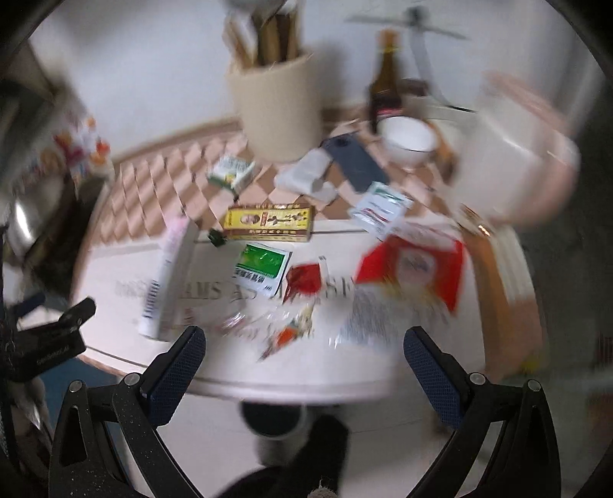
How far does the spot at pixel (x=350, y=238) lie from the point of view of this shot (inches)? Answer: Around 13.0 inches.
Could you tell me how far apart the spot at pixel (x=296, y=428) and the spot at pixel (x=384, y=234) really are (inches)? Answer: Around 32.0 inches.
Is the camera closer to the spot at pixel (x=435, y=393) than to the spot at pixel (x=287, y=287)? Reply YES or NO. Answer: YES.
